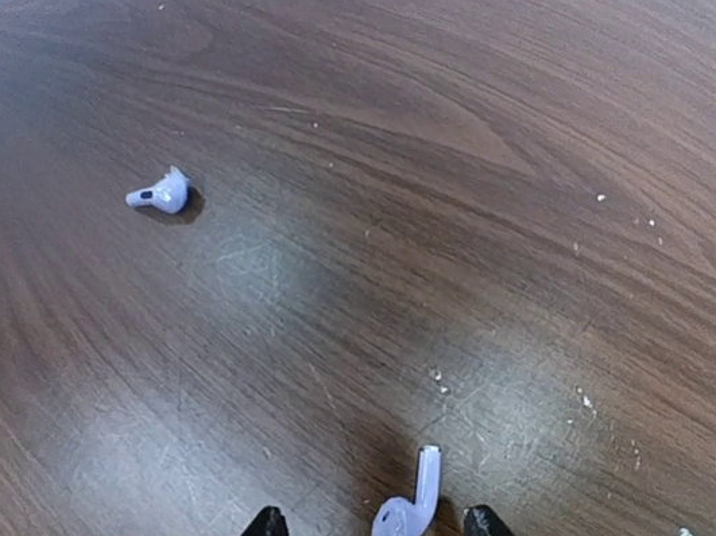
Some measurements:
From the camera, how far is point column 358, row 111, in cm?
around 18.4 cm
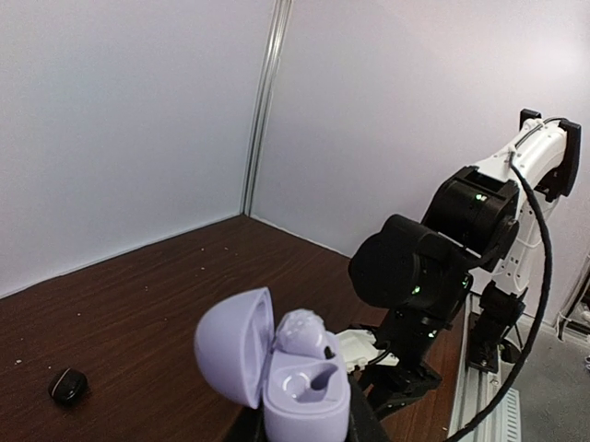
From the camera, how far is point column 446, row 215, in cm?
around 26.7 cm
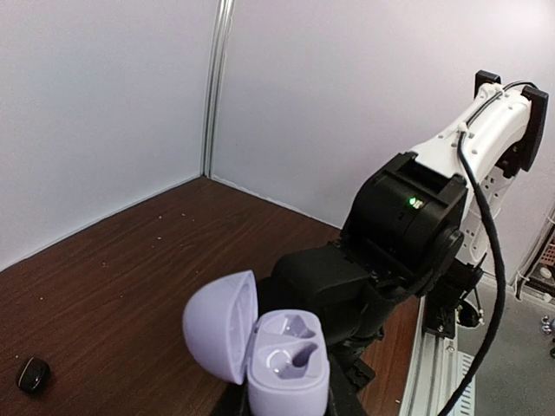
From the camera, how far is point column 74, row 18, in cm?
around 37.1 cm
